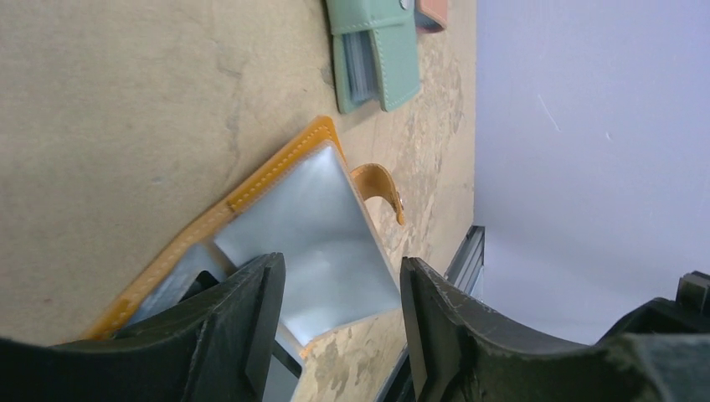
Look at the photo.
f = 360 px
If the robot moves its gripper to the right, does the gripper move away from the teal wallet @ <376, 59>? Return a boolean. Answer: False
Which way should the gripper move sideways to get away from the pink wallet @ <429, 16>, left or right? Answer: left
